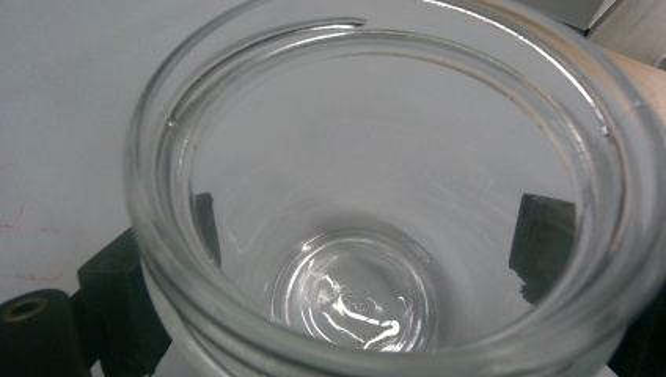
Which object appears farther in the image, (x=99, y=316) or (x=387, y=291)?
(x=387, y=291)

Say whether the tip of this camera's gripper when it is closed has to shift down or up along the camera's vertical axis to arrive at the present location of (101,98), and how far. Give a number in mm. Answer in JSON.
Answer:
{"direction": "up", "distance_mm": 64}

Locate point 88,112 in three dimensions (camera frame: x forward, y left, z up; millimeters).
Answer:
(198, 143, 45)

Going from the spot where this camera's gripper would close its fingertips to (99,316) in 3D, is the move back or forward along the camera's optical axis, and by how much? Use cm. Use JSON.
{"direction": "back", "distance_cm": 5.3}

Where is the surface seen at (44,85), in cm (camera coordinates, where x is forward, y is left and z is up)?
(21.2, 18.0, 6.5)

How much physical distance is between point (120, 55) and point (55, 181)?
0.106m

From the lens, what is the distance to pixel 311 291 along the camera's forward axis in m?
0.134

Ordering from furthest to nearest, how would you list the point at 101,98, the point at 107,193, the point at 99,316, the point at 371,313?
the point at 101,98, the point at 107,193, the point at 371,313, the point at 99,316

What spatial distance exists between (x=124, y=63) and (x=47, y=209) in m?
0.114

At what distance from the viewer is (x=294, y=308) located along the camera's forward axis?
129mm

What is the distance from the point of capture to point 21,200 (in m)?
0.164

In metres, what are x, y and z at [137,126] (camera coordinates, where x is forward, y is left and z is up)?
(0.191, 0.109, 0.035)

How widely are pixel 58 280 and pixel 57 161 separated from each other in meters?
0.071

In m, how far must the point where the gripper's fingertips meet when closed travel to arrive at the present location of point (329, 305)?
0.040

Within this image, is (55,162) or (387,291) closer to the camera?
(387,291)

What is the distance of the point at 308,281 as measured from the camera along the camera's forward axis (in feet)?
0.453

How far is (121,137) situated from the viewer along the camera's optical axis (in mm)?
187

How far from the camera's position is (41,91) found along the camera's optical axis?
8.21 inches

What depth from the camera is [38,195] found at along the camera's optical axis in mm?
165

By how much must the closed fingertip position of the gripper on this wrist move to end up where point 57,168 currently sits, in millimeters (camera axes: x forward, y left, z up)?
(62, 151, 19)

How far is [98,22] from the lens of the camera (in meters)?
0.253

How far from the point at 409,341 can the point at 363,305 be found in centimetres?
2.0

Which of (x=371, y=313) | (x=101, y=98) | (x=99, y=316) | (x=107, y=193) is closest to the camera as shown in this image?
(x=99, y=316)

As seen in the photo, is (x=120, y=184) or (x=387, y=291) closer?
(x=387, y=291)

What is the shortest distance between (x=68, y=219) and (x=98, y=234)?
0.019m

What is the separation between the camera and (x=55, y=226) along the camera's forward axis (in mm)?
155

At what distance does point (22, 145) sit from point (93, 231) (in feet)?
0.260
